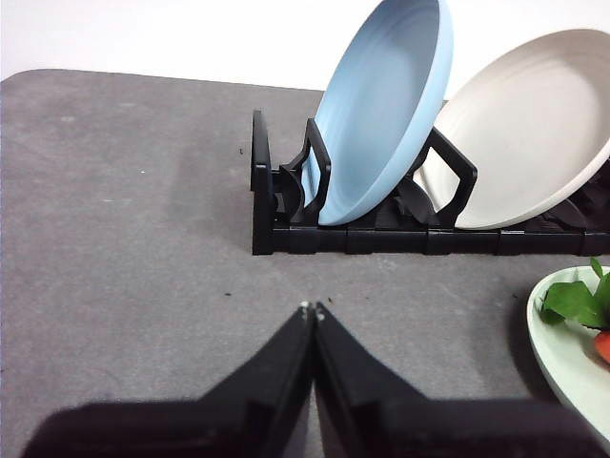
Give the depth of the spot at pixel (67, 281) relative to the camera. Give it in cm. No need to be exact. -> 29 cm
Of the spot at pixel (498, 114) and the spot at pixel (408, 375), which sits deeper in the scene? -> the spot at pixel (498, 114)
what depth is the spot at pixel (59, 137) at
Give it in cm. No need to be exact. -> 47 cm
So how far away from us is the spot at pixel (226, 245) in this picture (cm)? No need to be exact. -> 35 cm
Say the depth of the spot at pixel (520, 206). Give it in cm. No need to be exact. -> 34 cm
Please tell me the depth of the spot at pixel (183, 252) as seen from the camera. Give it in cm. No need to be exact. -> 33 cm
